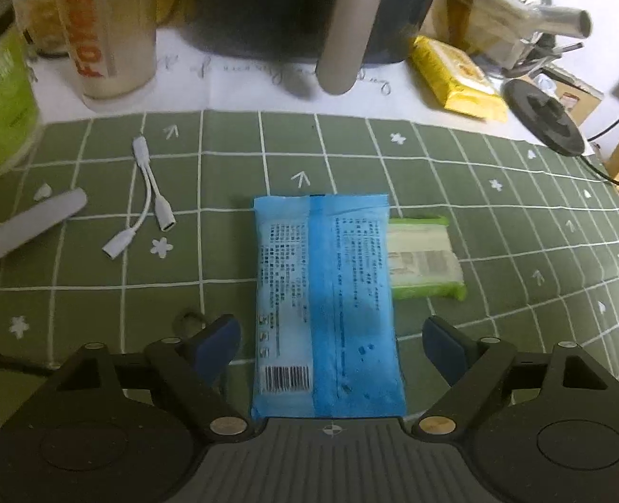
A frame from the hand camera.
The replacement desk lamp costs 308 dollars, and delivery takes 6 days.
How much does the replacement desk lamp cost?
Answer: The replacement desk lamp costs 308 dollars.
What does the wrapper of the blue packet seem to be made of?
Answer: Thin, shiny plastic
what is distance of the green checked tablecloth at (96, 266) to the camera
Answer: 0.186 meters.
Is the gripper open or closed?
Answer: The gripper is open.
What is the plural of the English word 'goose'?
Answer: Geese
Out of the blue wipes pack at (328, 298) and the green wipes pack at (425, 257), which is closer in?
Answer: The blue wipes pack.
distance from camera to the point at (117, 397)?
Answer: 0.066 meters.
The green checked tablecloth at (96, 266) and the green wipes pack at (425, 257): distance?
Answer: 0.206 meters.
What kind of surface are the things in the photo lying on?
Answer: A table with a green checked cloth
